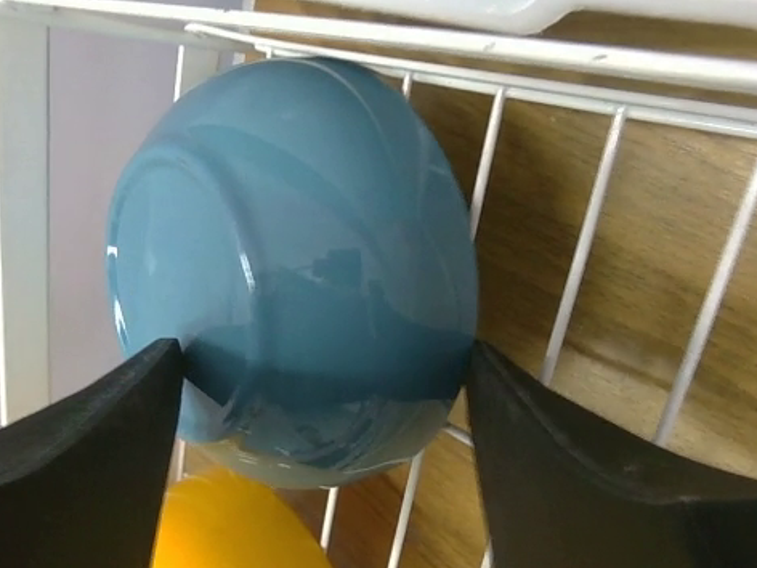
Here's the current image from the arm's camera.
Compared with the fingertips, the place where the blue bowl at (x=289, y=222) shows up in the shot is higher.
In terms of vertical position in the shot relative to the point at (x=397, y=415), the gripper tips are further up.
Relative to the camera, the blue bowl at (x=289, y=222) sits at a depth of 0.13 metres.
